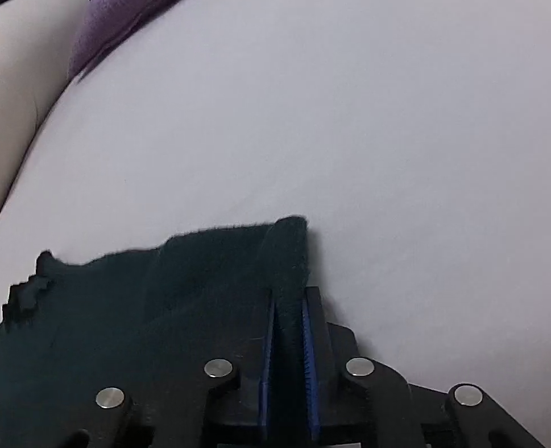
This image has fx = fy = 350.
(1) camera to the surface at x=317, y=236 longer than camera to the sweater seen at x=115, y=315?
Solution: nope
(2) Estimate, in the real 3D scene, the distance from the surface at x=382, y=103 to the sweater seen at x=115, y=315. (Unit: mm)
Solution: approximately 201 mm
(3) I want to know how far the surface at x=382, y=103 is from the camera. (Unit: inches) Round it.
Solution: approximately 7 in
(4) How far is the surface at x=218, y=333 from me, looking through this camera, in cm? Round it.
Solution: approximately 15 cm
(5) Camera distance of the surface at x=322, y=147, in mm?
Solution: approximately 189 mm
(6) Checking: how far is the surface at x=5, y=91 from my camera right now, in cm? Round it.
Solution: approximately 61 cm
